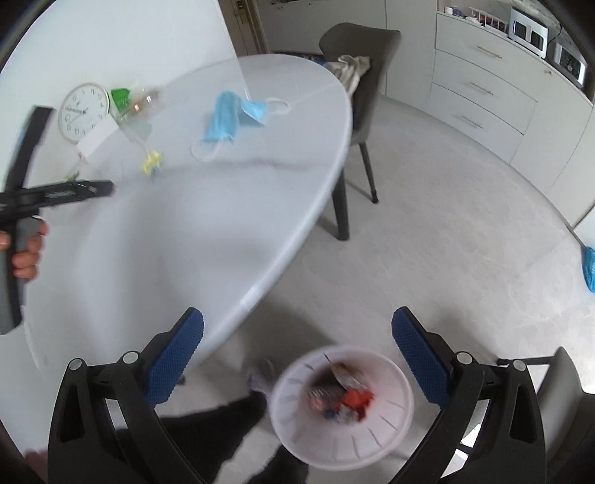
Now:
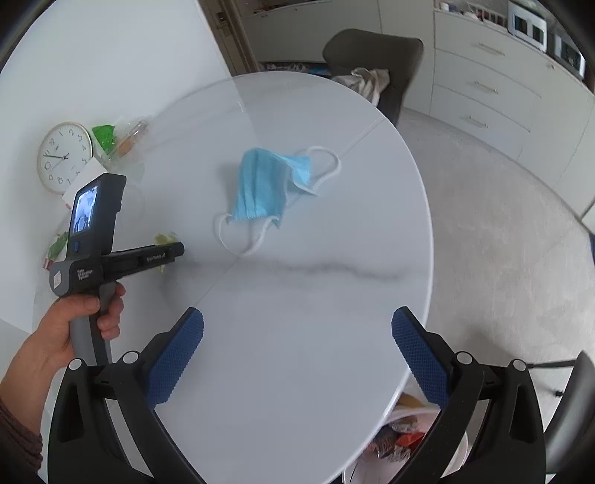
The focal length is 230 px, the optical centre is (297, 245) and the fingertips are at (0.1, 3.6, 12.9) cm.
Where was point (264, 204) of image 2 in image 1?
[225, 127]
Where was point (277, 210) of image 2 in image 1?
[232, 130]
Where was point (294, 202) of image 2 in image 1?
[248, 129]
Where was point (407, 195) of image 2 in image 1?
[332, 128]
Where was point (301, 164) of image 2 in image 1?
[257, 105]
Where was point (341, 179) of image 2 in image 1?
[288, 118]
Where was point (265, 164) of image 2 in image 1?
[227, 99]
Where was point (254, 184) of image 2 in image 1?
[220, 114]
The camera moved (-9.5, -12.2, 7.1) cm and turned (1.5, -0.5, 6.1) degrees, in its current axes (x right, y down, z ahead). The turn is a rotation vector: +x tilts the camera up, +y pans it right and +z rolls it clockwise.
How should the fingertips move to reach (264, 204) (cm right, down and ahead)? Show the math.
Match in image 1: (225, 127)
Lens distortion: too large to triangulate
Depth ≈ 26.8 cm
Right of the camera = (x - centre x) · depth / focal length = (264 - 297) · 26.8 / 230 = -3.8 cm
Down from the camera = (y - centre y) · depth / focal length = (204 - 245) · 26.8 / 230 = -4.8 cm
Offset = (right, down, depth) - fingertips = (-3.8, -4.8, 26.8) - (0.1, 3.6, 12.9) = (-3.9, -8.4, 13.9) cm
Is that point where the fingertips would close? no
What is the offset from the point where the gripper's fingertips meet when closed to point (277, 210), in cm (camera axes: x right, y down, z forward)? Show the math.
Match in image 1: (232, 130)
Lens distortion: too large to triangulate
Depth ≈ 26.3 cm
Right of the camera = (x - centre x) · depth / focal length = (277 - 297) · 26.3 / 230 = -2.3 cm
Down from the camera = (y - centre y) · depth / focal length = (210 - 245) · 26.3 / 230 = -4.0 cm
Offset = (right, down, depth) - fingertips = (-2.3, -4.0, 26.3) - (0.1, 3.6, 12.9) = (-2.4, -7.6, 13.4) cm
Is that point where the fingertips would close? no
